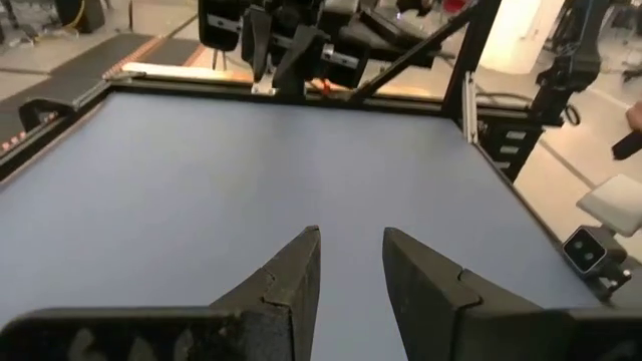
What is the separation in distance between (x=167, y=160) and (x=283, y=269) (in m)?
0.497

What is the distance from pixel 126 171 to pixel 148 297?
22.9 cm

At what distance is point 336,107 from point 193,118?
30.2 centimetres

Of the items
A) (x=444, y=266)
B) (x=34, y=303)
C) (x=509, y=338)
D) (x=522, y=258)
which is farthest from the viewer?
(x=522, y=258)

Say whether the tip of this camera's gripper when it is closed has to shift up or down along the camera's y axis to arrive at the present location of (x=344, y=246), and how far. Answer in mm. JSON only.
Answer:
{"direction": "down", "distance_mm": 58}

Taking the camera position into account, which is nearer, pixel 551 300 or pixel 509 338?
pixel 509 338

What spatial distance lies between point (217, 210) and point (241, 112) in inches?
11.43

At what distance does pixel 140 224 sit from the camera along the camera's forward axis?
1.313 ft

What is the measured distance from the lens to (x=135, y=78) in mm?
699

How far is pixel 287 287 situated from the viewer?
0.214 ft

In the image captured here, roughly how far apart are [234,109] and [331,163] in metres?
0.261

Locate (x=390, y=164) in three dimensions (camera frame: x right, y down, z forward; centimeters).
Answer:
(11.6, -3.4, 56.5)

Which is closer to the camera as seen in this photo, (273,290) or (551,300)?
(273,290)

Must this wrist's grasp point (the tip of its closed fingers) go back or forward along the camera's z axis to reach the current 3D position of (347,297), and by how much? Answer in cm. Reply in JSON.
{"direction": "forward", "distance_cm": 24.2}

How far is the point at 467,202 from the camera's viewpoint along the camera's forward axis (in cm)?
50.5

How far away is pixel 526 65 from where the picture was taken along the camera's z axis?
3476 mm

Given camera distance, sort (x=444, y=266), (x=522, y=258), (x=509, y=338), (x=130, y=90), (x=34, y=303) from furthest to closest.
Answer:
(x=130, y=90), (x=522, y=258), (x=34, y=303), (x=444, y=266), (x=509, y=338)

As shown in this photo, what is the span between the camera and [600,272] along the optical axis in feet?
1.306

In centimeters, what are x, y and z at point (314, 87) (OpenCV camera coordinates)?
(-2.1, -22.0, 74.0)

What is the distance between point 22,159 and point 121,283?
0.967 feet

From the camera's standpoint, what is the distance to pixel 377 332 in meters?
0.323

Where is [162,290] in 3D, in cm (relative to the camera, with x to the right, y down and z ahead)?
(-16.8, 11.0, 33.4)

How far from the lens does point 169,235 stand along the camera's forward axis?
0.392m

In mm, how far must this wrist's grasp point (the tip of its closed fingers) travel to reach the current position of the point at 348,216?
343

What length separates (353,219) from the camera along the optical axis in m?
0.449

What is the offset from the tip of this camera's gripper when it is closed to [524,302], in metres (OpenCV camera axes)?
(0.027, 0.003, -0.050)
